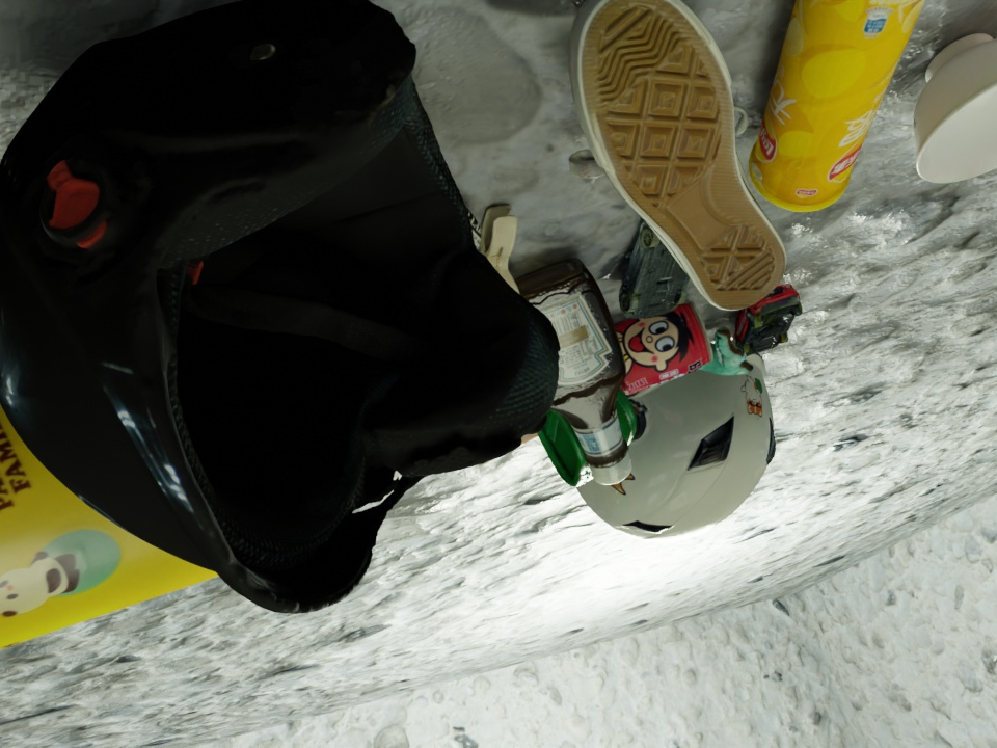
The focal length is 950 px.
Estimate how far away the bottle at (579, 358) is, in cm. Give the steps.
Endpoints: (552, 263), (615, 485)
True size: about 18.9 cm
Size in the image = sqrt((615 - 552)^2 + (485 - 263)^2) = 231 px
Depth = focal length * true size / size in the image = 950 * 18.9 / 231 = 77.7 cm
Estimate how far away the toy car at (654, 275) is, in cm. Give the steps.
Endpoints: (644, 222), (644, 317)
True size: about 7.7 cm
Size in the image = 317 - 222 = 95 px
Depth = focal length * true size / size in the image = 950 * 7.7 / 95 = 77.0 cm
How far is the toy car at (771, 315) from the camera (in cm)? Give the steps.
Endpoints: (734, 345), (800, 302)
True size: about 7.7 cm
Size in the image = sqrt((800 - 734)^2 + (345 - 302)^2) = 79 px
Depth = focal length * true size / size in the image = 950 * 7.7 / 79 = 92.6 cm
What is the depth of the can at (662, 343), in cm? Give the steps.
Endpoints: (622, 384), (711, 357)
True size: about 8.6 cm
Size in the image = sqrt((711 - 622)^2 + (384 - 357)^2) = 93 px
Depth = focal length * true size / size in the image = 950 * 8.6 / 93 = 87.8 cm
